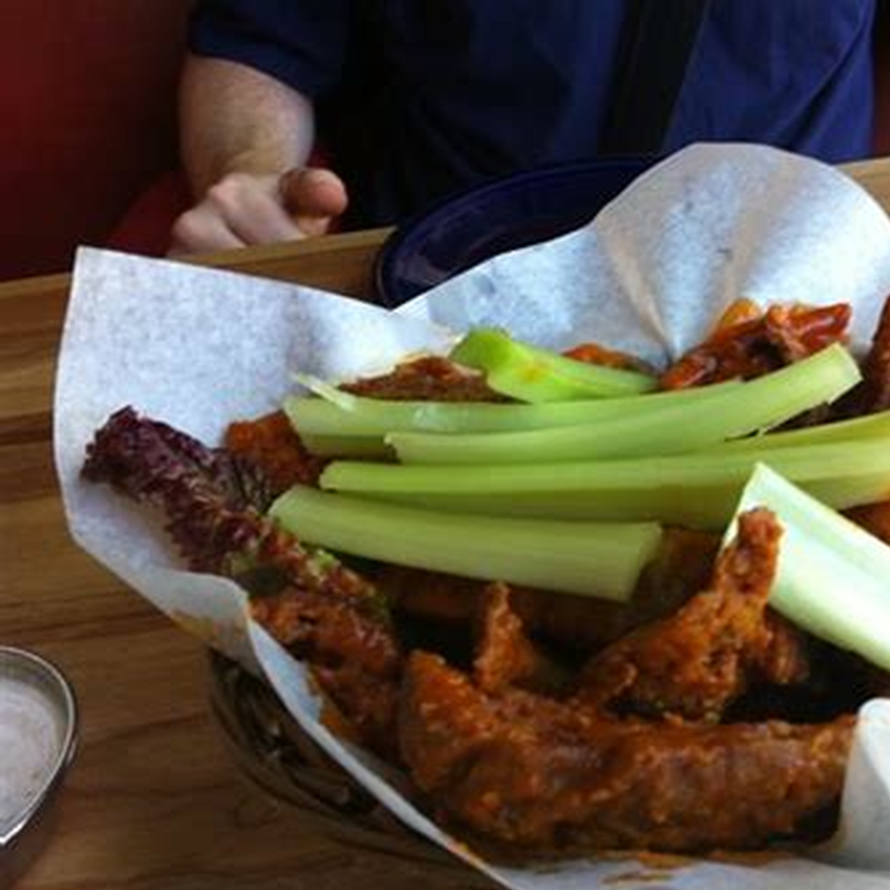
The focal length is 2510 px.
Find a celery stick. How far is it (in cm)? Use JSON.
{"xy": [635, 483], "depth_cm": 56.6}
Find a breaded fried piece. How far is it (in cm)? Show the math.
Position in the image: (608, 771)
Endpoints: (401, 750), (838, 792)
Size in pixels = sqrt((838 - 401)^2 + (792 - 750)^2) = 439 px
True size ≈ 8.7 cm
Distance = focal length * true size / size in pixels = 2510 * 8.7 / 439 = 49.7 cm
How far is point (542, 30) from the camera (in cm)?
81.4
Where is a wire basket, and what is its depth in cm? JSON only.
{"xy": [363, 822], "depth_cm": 51.6}
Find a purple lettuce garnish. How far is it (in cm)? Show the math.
Position in the image: (259, 560)
Endpoints: (110, 417), (395, 694)
Size in pixels = sqrt((395 - 110)^2 + (694 - 417)^2) = 397 px
True size ≈ 8.9 cm
Distance = focal length * true size / size in pixels = 2510 * 8.9 / 397 = 56.3 cm
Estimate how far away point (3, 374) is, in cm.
72.1
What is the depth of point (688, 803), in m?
0.496
